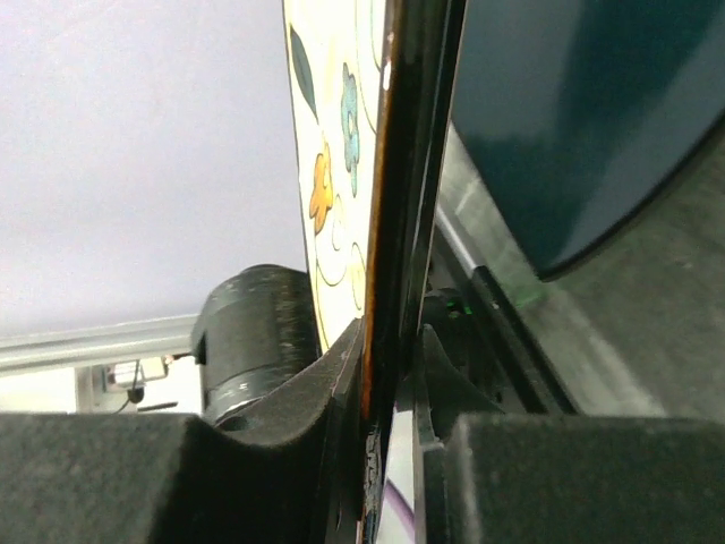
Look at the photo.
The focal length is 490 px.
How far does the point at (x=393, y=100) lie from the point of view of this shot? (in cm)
7.0cm

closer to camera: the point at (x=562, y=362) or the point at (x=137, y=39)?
the point at (x=562, y=362)

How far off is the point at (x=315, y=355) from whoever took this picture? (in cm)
22.1cm

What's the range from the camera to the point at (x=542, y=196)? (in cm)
17.5cm

